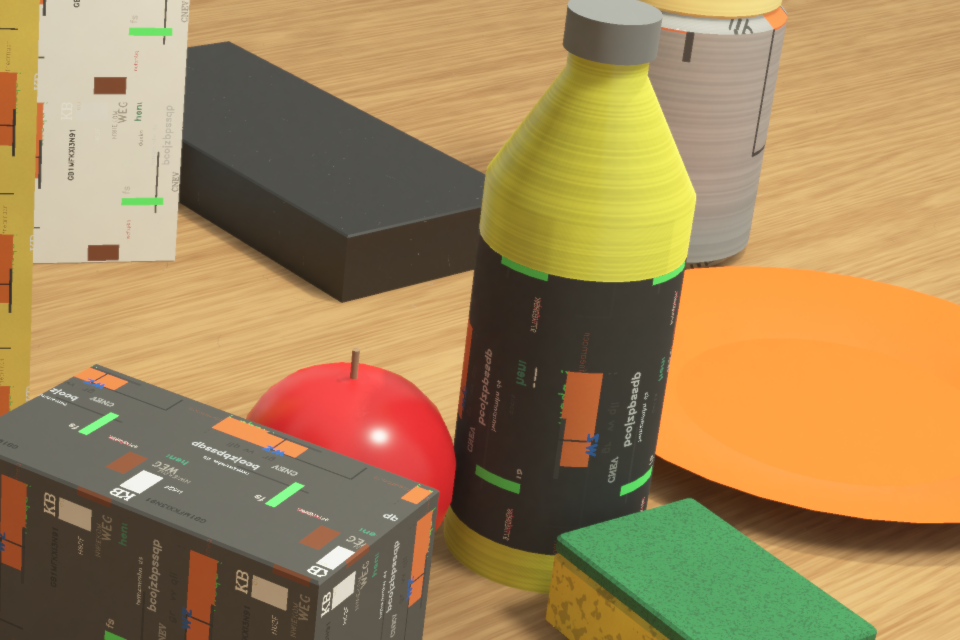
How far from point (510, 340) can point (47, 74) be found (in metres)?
0.286

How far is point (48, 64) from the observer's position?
35.63 inches

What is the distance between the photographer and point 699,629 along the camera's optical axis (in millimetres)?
676

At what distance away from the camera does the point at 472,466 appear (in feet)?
2.444

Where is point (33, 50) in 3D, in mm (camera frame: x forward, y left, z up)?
(740, 148, 89)

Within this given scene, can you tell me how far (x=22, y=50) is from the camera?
0.739 meters

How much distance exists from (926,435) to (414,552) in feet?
1.014

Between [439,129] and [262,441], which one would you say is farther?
[439,129]

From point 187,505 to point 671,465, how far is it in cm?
27.1

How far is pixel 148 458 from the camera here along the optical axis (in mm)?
639

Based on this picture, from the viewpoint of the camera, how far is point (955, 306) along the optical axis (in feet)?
3.173

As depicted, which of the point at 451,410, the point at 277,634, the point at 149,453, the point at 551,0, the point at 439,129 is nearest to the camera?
the point at 277,634

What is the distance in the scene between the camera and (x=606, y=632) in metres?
0.704

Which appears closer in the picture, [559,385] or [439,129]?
[559,385]

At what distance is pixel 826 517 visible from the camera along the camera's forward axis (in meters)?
0.818

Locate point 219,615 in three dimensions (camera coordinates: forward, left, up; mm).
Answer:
(610, 71, -81)

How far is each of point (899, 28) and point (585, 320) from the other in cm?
75.3

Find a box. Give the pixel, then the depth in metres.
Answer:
[320,179], 0.980 metres
